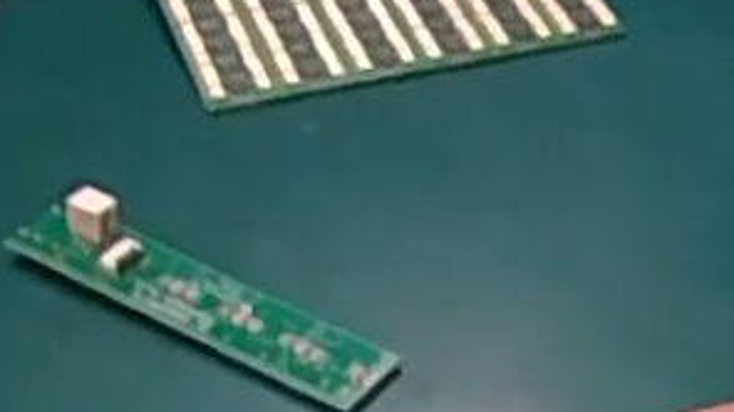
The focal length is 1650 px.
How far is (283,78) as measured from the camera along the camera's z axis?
38.0 cm

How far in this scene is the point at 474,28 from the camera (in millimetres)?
398

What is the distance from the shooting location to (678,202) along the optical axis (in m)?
0.348

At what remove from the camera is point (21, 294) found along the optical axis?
1.059ft

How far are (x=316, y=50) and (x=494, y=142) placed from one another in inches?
1.97

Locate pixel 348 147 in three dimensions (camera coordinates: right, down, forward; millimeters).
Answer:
(-4, -13, 365)

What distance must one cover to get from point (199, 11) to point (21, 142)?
2.28 inches

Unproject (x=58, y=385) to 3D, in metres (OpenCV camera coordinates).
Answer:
(-0.055, 0.032, 0.302)

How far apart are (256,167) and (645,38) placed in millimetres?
105

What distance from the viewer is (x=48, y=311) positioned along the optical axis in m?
0.318

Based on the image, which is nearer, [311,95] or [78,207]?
[78,207]

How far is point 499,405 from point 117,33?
154 millimetres

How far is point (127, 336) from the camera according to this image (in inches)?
12.22

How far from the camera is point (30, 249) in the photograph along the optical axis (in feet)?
1.071

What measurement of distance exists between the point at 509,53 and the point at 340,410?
131mm

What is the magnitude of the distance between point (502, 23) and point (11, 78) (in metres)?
0.117

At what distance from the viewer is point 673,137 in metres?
0.367

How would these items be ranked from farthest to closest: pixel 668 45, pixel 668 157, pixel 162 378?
pixel 668 45 > pixel 668 157 > pixel 162 378

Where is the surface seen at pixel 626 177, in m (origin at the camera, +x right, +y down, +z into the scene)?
(0.056, -0.006, 0.356)

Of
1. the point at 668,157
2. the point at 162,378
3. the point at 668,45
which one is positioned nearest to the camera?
the point at 162,378

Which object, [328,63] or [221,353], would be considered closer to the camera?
[221,353]

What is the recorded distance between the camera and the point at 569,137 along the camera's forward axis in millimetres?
371

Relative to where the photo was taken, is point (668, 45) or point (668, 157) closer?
point (668, 157)
